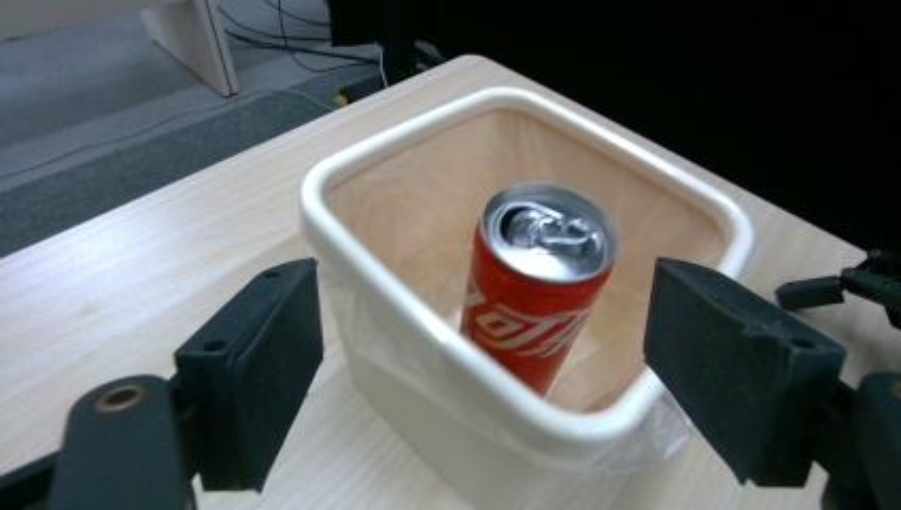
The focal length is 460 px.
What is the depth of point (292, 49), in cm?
186.4
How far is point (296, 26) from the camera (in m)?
2.00
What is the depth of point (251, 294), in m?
0.08
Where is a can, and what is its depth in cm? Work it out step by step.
Location: (545, 239)
Edge pixels: (473, 248), (590, 309)
Size in pixels = sqrt((590 - 473)^2 + (309 - 248)^2) = 132 px
Actual size ≈ 5.2 cm
Distance from the camera = focal length * actual size / size in pixels = 460 * 5.2 / 132 = 18.1 cm
